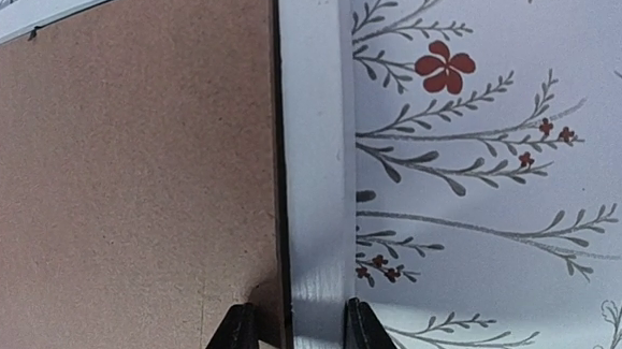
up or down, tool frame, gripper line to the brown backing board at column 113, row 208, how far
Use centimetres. up: 1.1 centimetres
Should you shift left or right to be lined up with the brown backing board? left
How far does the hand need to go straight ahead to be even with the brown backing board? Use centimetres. approx. 3.5 centimetres
